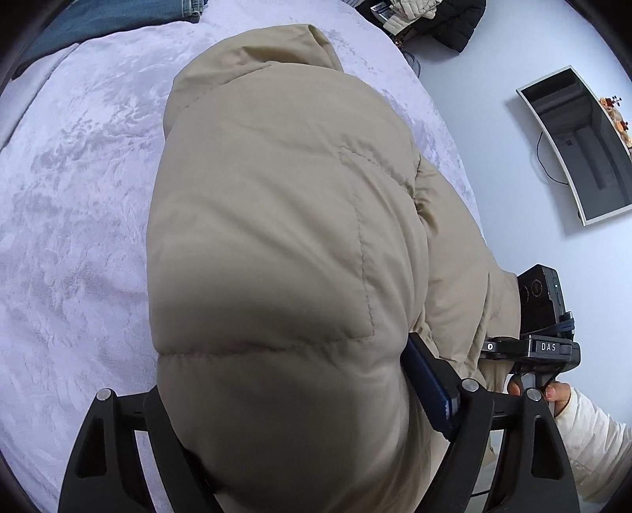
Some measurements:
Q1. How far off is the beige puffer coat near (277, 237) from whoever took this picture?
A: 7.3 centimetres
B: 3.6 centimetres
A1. A

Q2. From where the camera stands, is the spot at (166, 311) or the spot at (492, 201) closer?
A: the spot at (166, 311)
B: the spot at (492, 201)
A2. A

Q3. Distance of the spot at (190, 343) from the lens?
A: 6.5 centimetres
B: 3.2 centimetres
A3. A

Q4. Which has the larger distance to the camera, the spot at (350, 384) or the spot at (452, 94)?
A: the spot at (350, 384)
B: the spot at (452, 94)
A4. B

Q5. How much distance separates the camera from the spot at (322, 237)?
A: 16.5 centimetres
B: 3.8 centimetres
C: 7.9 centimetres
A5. C

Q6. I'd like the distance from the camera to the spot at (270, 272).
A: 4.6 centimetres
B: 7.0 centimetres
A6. B

